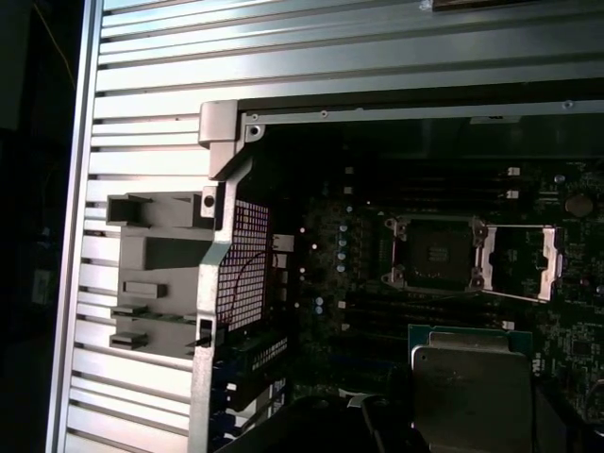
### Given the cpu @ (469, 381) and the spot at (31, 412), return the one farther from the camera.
the spot at (31, 412)

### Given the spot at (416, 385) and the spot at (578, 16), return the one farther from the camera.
the spot at (578, 16)

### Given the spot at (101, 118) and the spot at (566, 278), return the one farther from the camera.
the spot at (101, 118)

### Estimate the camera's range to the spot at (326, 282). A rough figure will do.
30 cm

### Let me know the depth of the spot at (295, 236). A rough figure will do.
31 cm

